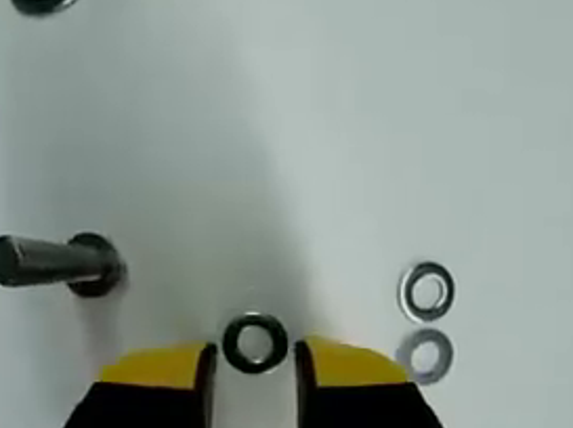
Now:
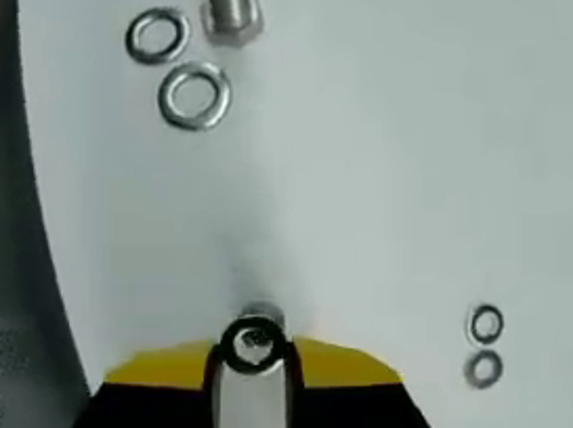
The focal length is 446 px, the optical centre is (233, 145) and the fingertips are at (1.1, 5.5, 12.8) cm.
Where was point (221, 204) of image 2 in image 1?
[63, 99]
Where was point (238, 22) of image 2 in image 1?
out of view
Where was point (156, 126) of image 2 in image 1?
[4, 11]
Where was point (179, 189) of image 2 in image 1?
[17, 82]
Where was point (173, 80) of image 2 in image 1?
out of view
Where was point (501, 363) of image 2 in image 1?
[451, 349]
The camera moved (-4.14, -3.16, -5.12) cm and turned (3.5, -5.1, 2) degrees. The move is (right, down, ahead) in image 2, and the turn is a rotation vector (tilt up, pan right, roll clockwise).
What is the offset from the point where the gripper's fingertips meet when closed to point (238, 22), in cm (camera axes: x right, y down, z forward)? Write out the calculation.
Match in image 1: out of view, so can't triangulate
Depth ≈ 21.4 cm
Right of the camera ≈ 0.2 cm
Down from the camera ≈ -6.1 cm
From the fingertips = (right, down, depth) − fingertips = (0.2, -6.1, 21.4) − (1.1, 5.5, 12.8) = (-0.9, -11.6, 8.6) cm
If I closed now, would that point be between the fingertips? no
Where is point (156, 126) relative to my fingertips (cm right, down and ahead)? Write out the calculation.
Match in image 1: (4, 11)
Lens distortion: too large to triangulate
Depth ≈ 21.9 cm
Right of the camera = (x − centre x) × depth / focal length = (156 − 233) × 21.9 / 446 = -3.8 cm
Down from the camera = (y − centre y) × depth / focal length = (126 − 145) × 21.9 / 446 = -0.9 cm
From the fingertips = (right, down, depth) − fingertips = (-3.8, -0.9, 21.9) − (1.1, 5.5, 12.8) = (-4.9, -6.4, 9.1) cm
If I closed now, would that point be between the fingertips? no
